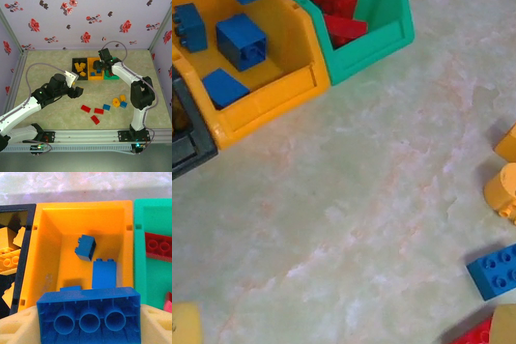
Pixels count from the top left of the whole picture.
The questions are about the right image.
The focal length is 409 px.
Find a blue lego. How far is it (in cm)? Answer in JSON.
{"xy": [504, 271], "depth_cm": 33.0}
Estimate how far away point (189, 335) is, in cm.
8.8
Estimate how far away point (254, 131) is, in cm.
34.1
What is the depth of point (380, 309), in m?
0.315
